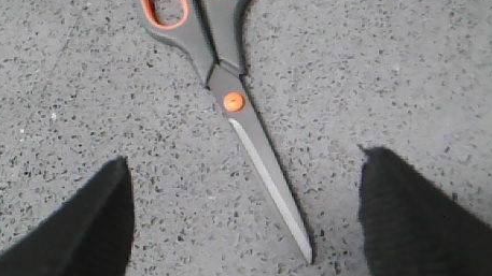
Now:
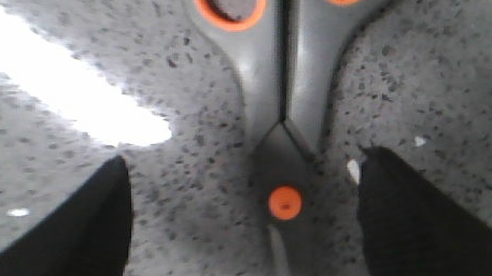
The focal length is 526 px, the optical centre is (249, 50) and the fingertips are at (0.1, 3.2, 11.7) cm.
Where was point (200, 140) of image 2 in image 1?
[177, 97]
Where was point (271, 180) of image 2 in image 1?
[222, 93]
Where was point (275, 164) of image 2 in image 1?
[220, 85]
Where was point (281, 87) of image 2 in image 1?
[211, 47]
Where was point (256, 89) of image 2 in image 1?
[197, 51]
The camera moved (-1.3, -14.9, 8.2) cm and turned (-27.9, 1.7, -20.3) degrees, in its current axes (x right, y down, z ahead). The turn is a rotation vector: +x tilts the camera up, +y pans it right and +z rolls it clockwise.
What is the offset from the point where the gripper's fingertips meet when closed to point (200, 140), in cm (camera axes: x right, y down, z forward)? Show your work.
Same point in image 1: (177, 97)
Lens distortion: small
Without the rotation = (177, 97) rotated by (27.9, -1.7, 20.3) degrees = (189, -201)
Parallax in y = -201 − 140 = -341 px
Pixels from centre = -201 − 50 = -251 px
Depth = (focal length × move down − pixels from centre × move ahead) / parallax = (526 × (-14.9) − (-251) × 8.2) / (-341) = (-7837.4 − (-2058.2)) / (-341) = -5779.2 / (-341) = 16.9 cm
Right of the camera = (x − centre x) × depth / focal length = (200 − 249) × 16.9 / 526 = -1.6 cm
Down from the camera = (y − centre y) × depth / focal length = (140 − 50) × 16.9 / 526 = 2.9 cm
Offset = (right, down, depth) − fingertips = (-1.6, 2.9, 16.9) − (0.1, 3.2, 11.7) = (-1.7, -0.3, 5.2) cm
Is that point where the fingertips would close? no
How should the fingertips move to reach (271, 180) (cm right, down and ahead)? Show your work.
Same point in image 1: (222, 93)
Lens distortion: small
Without the rotation = (222, 93) rotated by (27.9, -1.7, 20.3) degrees = (237, -187)
Parallax in y = -187 − 180 = -367 px
Pixels from centre = -187 − 50 = -237 px
Depth = (focal length × move down − pixels from centre × move ahead) / parallax = (526 × (-14.9) − (-237) × 8.2) / (-367) = (-7837.4 − (-1943.4)) / (-367) = -5894 / (-367) = 16.1 cm
Right of the camera = (x − centre x) × depth / focal length = (271 − 249) × 16.1 / 526 = 0.7 cm
Down from the camera = (y − centre y) × depth / focal length = (180 − 50) × 16.1 / 526 = 4.0 cm
Offset = (right, down, depth) − fingertips = (0.7, 4.0, 16.1) − (0.1, 3.2, 11.7) = (0.6, 0.8, 4.4) cm
Is that point where the fingertips would close? no
